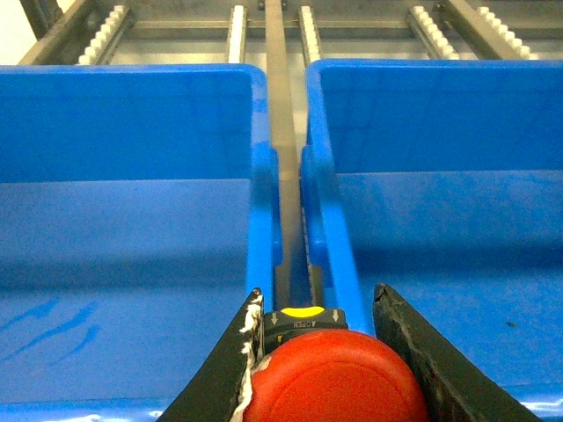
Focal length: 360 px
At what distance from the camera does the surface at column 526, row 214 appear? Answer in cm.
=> 45.4 cm
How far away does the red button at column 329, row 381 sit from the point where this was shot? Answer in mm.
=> 65 mm
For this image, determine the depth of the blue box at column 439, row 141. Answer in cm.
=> 44.1 cm
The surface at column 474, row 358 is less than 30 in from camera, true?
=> yes
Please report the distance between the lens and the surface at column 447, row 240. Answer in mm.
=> 428 mm
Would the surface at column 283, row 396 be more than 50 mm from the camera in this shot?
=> yes
